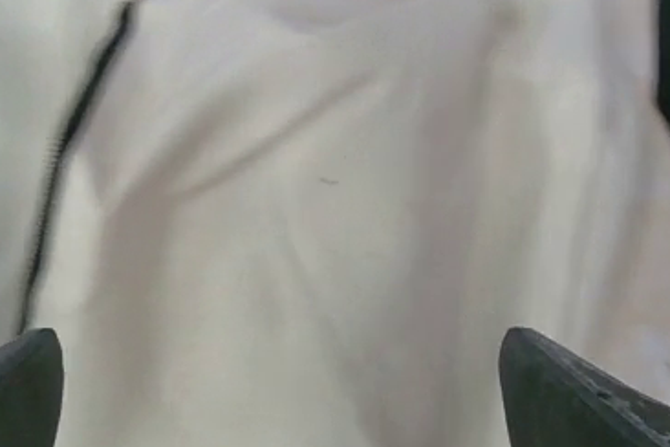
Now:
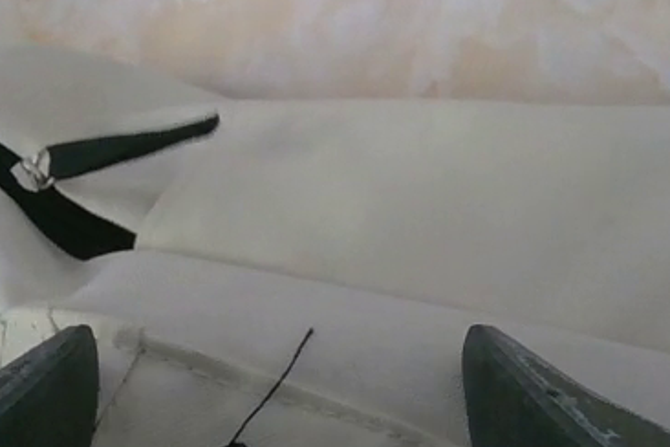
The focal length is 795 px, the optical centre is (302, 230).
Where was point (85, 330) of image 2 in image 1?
on the gripper
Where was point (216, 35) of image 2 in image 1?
out of view
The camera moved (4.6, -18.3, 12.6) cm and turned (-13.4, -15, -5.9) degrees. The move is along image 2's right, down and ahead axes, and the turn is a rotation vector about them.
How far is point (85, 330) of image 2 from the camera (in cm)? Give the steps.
In image 1: it moves with the camera, so can't triangulate
Estimated depth: about 13.9 cm
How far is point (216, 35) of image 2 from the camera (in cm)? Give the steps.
In image 1: out of view, so can't triangulate
Estimated depth: about 34.0 cm
